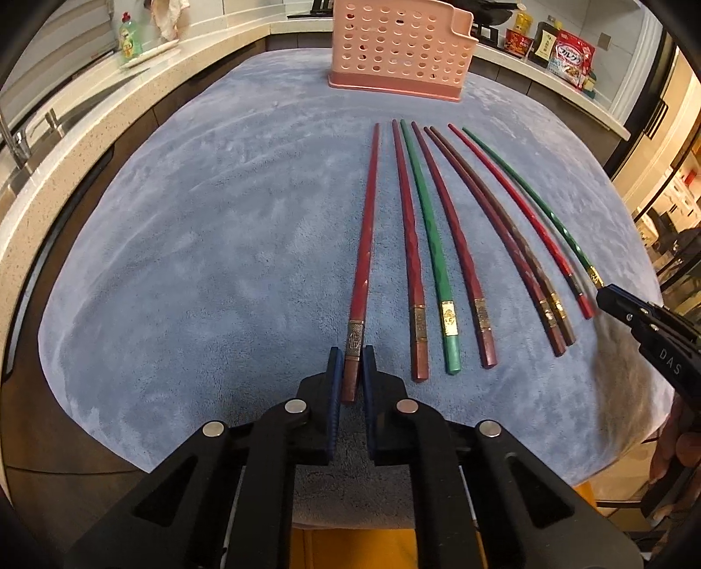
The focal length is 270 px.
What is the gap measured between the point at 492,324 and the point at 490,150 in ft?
0.640

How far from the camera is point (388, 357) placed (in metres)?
0.128

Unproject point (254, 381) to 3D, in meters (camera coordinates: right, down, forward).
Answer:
(-0.046, 0.047, 0.117)

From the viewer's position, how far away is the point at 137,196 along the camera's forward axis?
0.168m

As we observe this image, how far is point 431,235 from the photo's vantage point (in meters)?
0.164

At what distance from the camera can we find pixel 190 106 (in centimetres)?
25.0

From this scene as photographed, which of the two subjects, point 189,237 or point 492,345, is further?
point 189,237

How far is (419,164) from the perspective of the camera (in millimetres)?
199

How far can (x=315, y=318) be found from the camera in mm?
135

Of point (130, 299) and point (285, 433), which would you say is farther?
point (130, 299)

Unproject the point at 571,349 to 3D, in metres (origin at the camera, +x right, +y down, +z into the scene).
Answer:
(0.153, 0.046, 0.136)

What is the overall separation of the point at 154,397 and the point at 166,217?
0.407ft

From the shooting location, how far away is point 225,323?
12.9 cm

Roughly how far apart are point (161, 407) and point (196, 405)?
0.022 m

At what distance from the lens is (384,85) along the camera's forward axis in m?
0.272

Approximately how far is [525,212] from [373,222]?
0.458 ft

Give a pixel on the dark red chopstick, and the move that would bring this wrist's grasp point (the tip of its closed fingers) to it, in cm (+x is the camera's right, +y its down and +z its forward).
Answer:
(364, 244), offset (0.8, -5.8, 2.6)

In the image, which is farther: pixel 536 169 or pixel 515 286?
pixel 536 169
